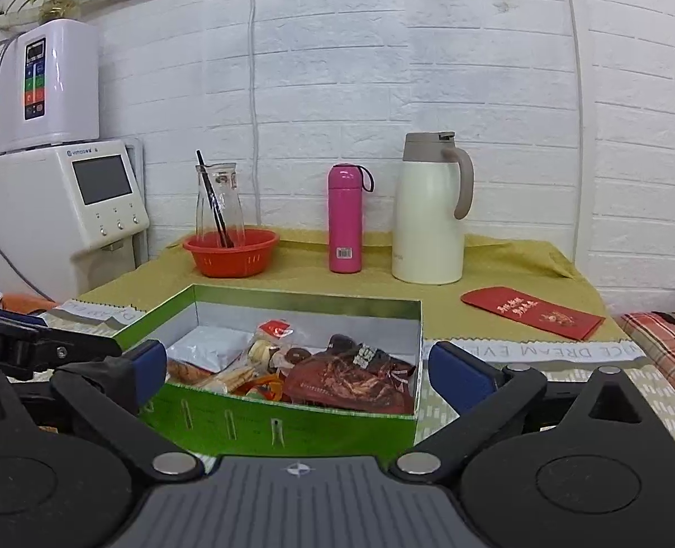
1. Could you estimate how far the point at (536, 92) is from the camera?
Approximately 68 cm.
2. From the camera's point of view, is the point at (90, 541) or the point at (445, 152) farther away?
The point at (445, 152).
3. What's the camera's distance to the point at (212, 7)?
Approximately 75 cm.
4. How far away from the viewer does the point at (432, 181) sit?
Approximately 67 cm.
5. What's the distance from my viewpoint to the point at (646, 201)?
Approximately 69 cm.
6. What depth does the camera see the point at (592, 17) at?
Approximately 60 cm.
